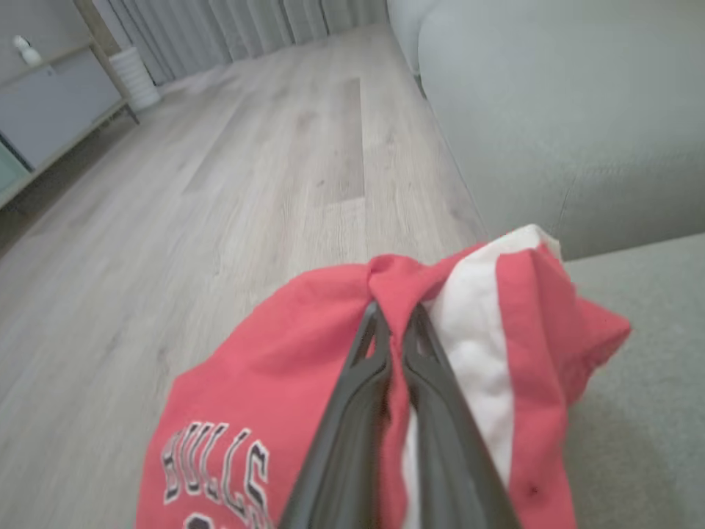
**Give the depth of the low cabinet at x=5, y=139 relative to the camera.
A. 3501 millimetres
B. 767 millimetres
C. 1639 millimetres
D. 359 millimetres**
C

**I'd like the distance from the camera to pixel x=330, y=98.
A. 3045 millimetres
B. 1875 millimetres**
B

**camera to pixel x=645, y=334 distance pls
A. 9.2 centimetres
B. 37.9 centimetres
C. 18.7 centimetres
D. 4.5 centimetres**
C

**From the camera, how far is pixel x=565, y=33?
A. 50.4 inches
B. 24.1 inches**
B

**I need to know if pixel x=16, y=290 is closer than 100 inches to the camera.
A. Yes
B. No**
A

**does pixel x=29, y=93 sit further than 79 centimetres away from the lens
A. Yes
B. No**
A

